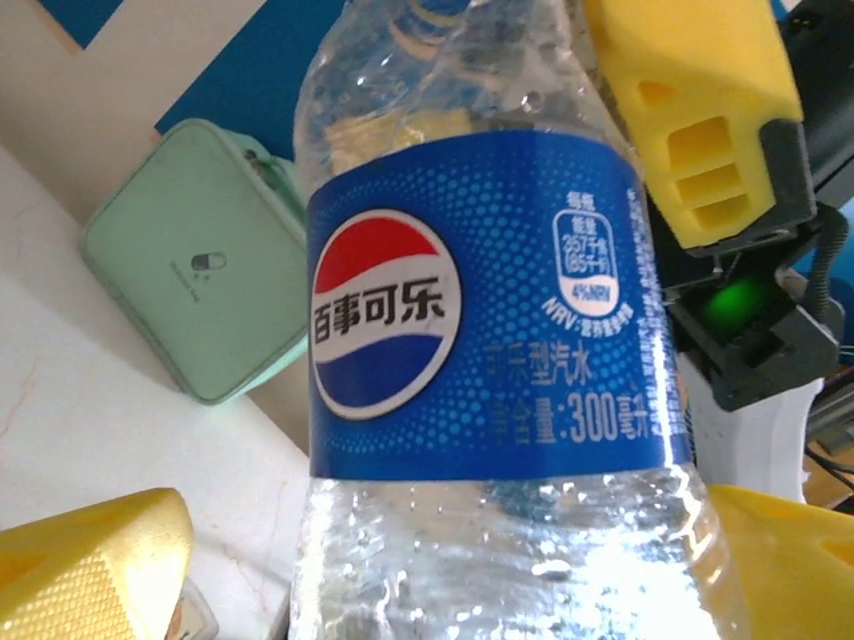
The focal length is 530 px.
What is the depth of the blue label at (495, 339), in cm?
6.1
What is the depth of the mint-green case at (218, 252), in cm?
55.3
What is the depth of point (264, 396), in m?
0.700
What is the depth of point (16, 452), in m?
0.414
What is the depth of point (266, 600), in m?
0.511
